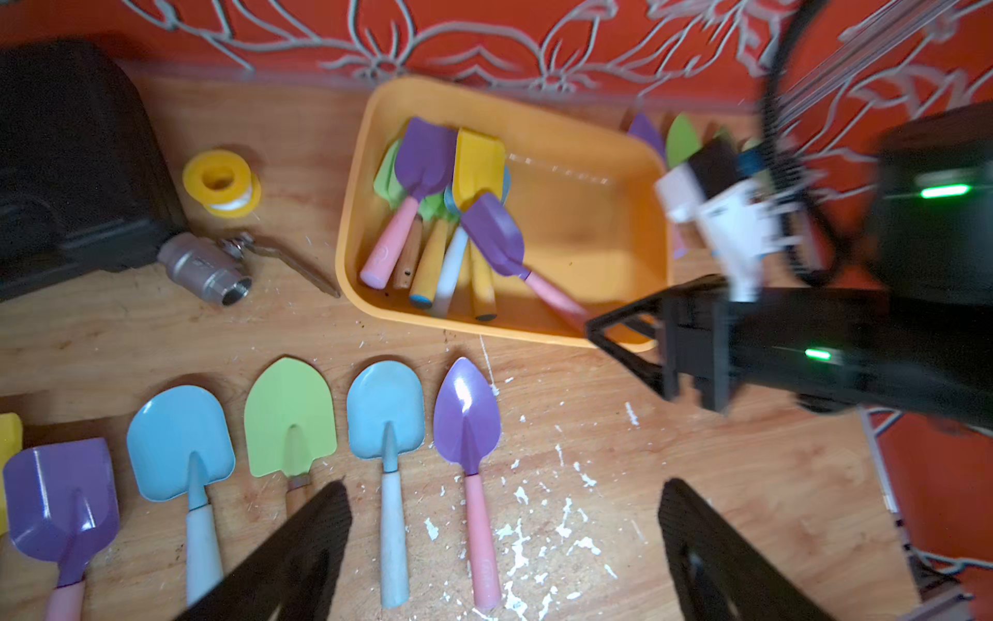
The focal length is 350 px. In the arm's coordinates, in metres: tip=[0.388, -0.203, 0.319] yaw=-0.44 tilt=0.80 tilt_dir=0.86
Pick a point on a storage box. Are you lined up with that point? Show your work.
Storage box: pixel (584, 208)
Spot straight below the gripper: (430, 434)
Offset right in the image ≈ 0.190 m
Offset up in the image ≈ 0.268 m
Image right, in the arm's axes = (cos(yaw), sin(yaw)) = (cos(-0.44), sin(-0.44)) = (0.905, -0.426)
Image up, in the arm's axes = (-sin(yaw), cos(yaw)) = (0.426, 0.905)
Move = offset right × image right + offset up × image up = 0.190 × (0.905, -0.426) + 0.268 × (0.426, 0.905) = (0.286, 0.162) m
Target = tip + move = (0.388, -0.203) + (0.286, 0.162) = (0.674, -0.041) m
Length of the move = √(0.286² + 0.162²) = 0.329 m
Lined up (within 0.02 m)? 0.329 ≥ 0.02, so no
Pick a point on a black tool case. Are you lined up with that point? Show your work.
Black tool case: pixel (91, 212)
Spot straight below the gripper: (430, 434)
Offset right in the image ≈ -0.281 m
Offset up in the image ≈ 0.166 m
Image right, in the arm's axes = (cos(yaw), sin(yaw)) = (cos(-0.44), sin(-0.44)) = (0.905, -0.426)
Image up, in the arm's axes = (-sin(yaw), cos(yaw)) = (0.426, 0.905)
Move = offset right × image right + offset up × image up = -0.281 × (0.905, -0.426) + 0.166 × (0.426, 0.905) = (-0.184, 0.270) m
Target = tip + move = (0.388, -0.203) + (-0.184, 0.270) = (0.204, 0.067) m
Length of the move = √((-0.184)² + 0.270²) = 0.327 m
Lined up (within 0.02 m)? 0.327 ≥ 0.02, so no
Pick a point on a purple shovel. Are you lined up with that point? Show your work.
Purple shovel: pixel (487, 223)
Spot straight below the gripper: (430, 434)
Offset right in the image ≈ 0.051 m
Offset up in the image ≈ 0.216 m
Image right, in the arm's axes = (cos(yaw), sin(yaw)) = (cos(-0.44), sin(-0.44)) = (0.905, -0.426)
Image up, in the arm's axes = (-sin(yaw), cos(yaw)) = (0.426, 0.905)
Move = offset right × image right + offset up × image up = 0.051 × (0.905, -0.426) + 0.216 × (0.426, 0.905) = (0.138, 0.174) m
Target = tip + move = (0.388, -0.203) + (0.138, 0.174) = (0.526, -0.029) m
Length of the move = √(0.138² + 0.174²) = 0.222 m
Lined up (within 0.02 m)? 0.222 ≥ 0.02, so no
